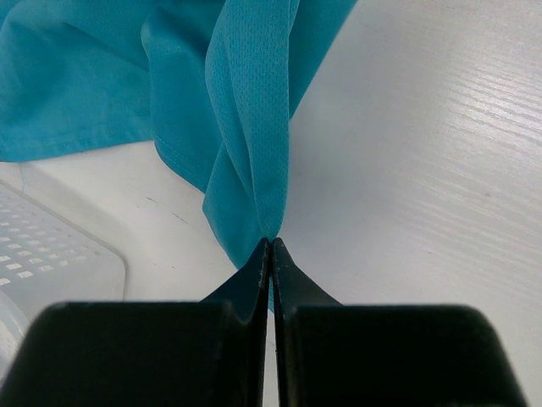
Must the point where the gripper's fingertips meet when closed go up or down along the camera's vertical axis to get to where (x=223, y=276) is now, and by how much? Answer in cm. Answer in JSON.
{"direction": "down", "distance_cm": 3.5}

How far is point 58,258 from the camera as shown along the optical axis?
0.745 feet

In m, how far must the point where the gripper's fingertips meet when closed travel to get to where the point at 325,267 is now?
0.071

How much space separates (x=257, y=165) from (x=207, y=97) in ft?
0.221

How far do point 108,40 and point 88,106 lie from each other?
2.17 inches

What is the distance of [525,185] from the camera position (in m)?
0.154

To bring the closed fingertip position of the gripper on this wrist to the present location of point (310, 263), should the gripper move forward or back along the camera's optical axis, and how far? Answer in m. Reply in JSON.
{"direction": "forward", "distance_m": 0.062}

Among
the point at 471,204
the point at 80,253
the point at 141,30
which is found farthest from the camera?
the point at 80,253

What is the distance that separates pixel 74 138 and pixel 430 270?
0.868 feet

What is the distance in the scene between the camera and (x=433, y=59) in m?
0.152

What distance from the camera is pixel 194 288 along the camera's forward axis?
0.844 feet

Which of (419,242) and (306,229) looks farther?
(306,229)

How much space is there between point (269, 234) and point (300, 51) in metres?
0.092

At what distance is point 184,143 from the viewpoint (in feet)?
0.671

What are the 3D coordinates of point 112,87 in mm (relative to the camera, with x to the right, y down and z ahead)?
(-109, -79, 221)

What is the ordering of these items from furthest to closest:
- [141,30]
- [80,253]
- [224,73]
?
[80,253] > [141,30] > [224,73]

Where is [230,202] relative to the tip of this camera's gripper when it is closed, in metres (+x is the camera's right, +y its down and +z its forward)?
(-0.021, -0.019, 0.026)

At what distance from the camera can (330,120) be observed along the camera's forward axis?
0.585ft

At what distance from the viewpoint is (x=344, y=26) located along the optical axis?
161mm

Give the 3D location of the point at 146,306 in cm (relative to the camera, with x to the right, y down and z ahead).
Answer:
(-1.3, 1.1, 3.4)

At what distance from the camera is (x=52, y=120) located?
248 mm

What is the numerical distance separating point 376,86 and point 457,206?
0.243ft

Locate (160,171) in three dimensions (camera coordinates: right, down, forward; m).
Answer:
(-0.080, -0.024, 0.233)

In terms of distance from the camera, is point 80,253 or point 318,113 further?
point 80,253

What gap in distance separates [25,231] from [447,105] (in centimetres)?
28.9

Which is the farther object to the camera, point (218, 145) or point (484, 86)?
point (218, 145)

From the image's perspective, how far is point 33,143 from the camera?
265 millimetres
